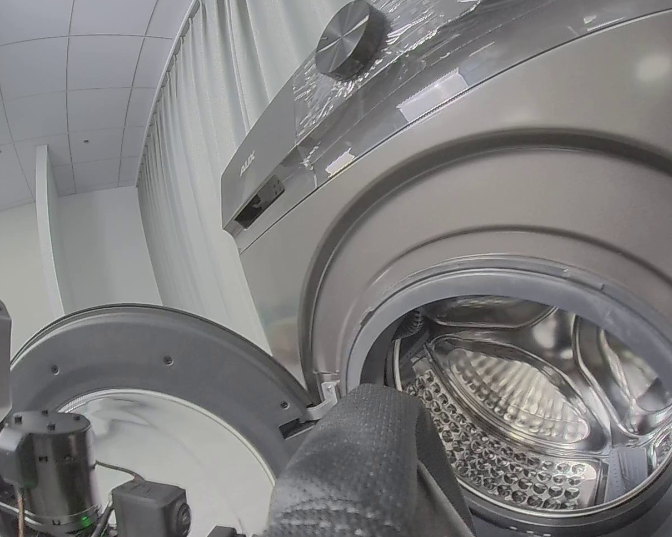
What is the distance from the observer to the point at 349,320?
10.46 inches

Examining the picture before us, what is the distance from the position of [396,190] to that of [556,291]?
121 millimetres

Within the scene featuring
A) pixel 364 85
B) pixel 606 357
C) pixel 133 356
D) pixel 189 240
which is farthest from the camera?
pixel 189 240

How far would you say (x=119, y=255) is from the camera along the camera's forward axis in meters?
3.608

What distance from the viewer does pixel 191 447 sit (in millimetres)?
255

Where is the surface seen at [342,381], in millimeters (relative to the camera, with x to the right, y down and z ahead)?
(5, 118, 288)

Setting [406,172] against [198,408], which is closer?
[406,172]

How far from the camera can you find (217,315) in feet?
6.400

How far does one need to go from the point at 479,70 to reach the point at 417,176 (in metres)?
0.074

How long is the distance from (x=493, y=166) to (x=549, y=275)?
0.220 feet

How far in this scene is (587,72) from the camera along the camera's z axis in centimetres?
8.9

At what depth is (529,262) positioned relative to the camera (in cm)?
13.5

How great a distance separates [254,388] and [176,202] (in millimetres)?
2498

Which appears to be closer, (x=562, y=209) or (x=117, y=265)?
(x=562, y=209)

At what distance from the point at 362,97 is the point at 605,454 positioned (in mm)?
613

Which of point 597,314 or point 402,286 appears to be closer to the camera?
point 597,314

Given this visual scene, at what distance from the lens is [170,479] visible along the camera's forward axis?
0.240m

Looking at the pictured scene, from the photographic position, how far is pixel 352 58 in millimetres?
168

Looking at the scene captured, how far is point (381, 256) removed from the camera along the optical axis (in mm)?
222

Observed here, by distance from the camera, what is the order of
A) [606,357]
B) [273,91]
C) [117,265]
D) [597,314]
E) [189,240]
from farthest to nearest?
1. [117,265]
2. [189,240]
3. [273,91]
4. [606,357]
5. [597,314]

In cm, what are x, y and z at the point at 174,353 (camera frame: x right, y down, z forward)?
(-16.5, 8.1, 26.8)

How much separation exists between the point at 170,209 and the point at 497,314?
9.198ft

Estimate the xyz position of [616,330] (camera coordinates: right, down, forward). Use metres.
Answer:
(0.141, 0.028, 0.102)
